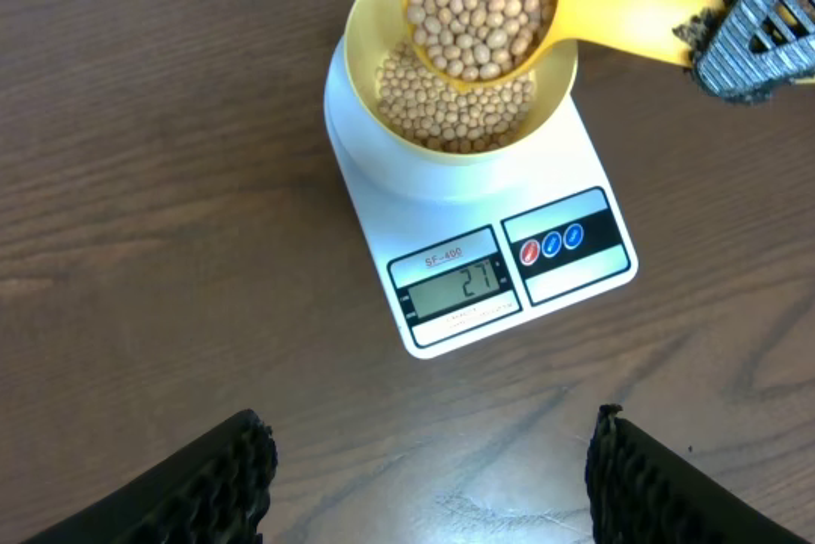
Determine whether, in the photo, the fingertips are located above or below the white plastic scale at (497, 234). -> below
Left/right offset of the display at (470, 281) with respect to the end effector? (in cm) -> right 2.1 cm
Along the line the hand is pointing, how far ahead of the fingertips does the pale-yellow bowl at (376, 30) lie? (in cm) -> approx. 22.4 cm
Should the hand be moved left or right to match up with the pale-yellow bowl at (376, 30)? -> left
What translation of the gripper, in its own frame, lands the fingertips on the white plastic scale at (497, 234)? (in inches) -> right 1.5 in, then down 1.5 in, then forward 8.1 in
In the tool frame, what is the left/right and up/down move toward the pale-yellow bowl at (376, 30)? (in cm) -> left 3.2 cm, then up 7.3 cm
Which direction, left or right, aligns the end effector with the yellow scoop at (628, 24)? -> right
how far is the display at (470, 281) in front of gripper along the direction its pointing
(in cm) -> approx. 19.1 cm
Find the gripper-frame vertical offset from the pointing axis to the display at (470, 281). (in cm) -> down 6.3 cm
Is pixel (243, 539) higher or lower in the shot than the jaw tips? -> lower
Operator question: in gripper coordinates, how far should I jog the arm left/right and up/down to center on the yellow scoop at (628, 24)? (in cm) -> right 6.6 cm, then up 7.5 cm
